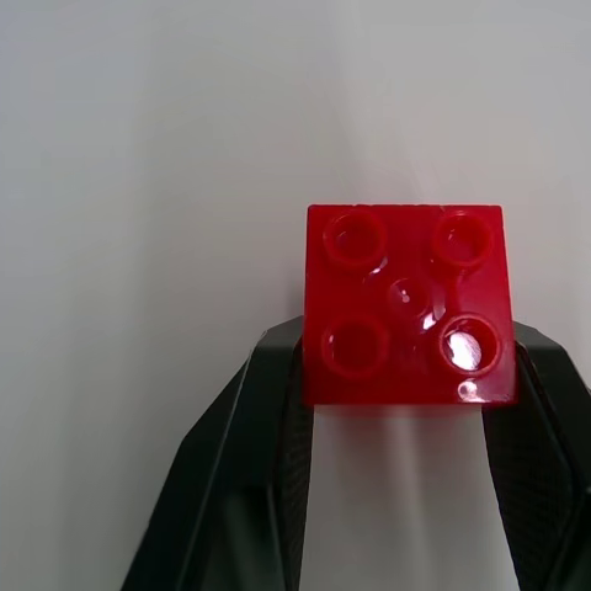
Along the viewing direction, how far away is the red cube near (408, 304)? about 7.5 centimetres
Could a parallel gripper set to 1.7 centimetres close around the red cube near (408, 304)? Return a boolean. false
